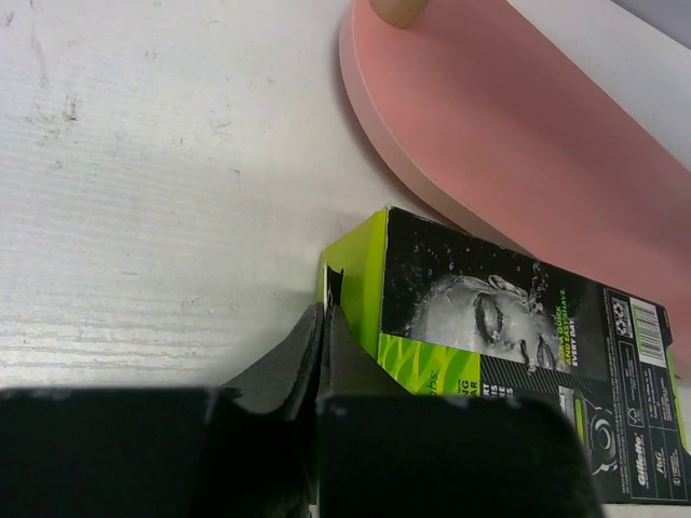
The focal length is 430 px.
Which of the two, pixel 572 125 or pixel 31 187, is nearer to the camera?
pixel 31 187

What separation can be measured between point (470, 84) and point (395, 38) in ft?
0.169

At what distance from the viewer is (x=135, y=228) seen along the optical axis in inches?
6.51

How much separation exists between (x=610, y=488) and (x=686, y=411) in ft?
0.634

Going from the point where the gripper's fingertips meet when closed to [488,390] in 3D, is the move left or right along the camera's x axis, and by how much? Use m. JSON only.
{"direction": "right", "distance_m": 0.057}

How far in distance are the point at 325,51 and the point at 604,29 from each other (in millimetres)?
349

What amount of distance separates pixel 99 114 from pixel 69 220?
47 mm

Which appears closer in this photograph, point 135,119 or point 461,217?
point 135,119

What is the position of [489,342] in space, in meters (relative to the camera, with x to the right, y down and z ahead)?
(0.054, 0.029, 0.156)

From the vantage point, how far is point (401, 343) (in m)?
0.138

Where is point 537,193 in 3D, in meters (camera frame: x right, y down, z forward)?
(0.112, -0.041, 0.245)

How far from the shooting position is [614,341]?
193mm

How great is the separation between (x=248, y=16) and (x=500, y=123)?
0.151 m

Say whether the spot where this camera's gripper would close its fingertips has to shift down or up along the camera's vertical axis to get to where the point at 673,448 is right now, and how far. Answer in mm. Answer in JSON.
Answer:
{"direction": "down", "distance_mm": 68}

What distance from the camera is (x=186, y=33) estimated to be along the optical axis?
0.654 feet

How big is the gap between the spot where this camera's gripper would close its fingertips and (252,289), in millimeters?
46

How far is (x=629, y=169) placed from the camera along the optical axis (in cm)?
30.5

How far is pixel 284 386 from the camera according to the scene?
7.7 cm

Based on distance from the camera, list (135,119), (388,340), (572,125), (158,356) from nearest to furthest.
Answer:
(388,340) → (158,356) → (135,119) → (572,125)

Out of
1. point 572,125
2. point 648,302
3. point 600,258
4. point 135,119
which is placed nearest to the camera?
point 135,119

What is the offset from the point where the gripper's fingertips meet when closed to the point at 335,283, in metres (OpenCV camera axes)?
(0.002, -0.010, 0.014)

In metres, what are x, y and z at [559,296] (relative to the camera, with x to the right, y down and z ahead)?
(0.093, 0.014, 0.182)

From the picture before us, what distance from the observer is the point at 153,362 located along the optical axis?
0.511 feet

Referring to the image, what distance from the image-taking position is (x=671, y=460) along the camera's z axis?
0.625ft

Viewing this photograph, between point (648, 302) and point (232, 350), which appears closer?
point (232, 350)

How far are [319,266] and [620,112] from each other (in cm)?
28.2

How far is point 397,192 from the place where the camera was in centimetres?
23.4
